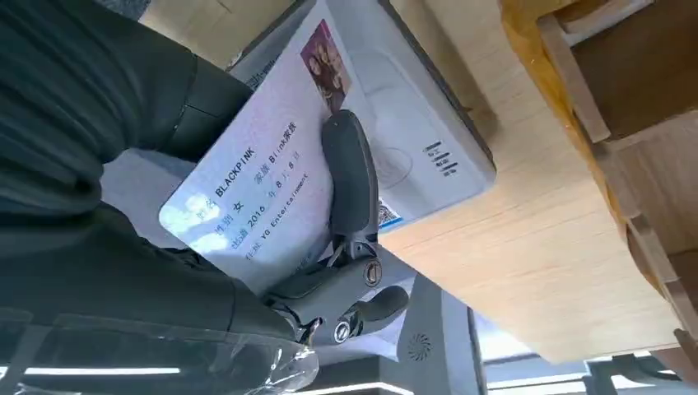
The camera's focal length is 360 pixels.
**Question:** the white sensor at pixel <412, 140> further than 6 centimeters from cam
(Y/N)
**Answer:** Y

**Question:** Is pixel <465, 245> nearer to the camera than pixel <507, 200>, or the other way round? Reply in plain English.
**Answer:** Pixel <507, 200> is nearer the lens.

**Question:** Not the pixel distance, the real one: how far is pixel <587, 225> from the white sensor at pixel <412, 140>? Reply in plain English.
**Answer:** They're about 17.6 centimeters apart.

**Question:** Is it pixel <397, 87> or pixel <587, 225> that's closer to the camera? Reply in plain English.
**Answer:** Pixel <397, 87> is nearer the lens.

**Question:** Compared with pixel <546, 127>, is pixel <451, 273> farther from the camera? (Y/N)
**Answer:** Y

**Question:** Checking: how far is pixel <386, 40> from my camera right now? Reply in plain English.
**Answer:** Looks like 12.6 centimeters.

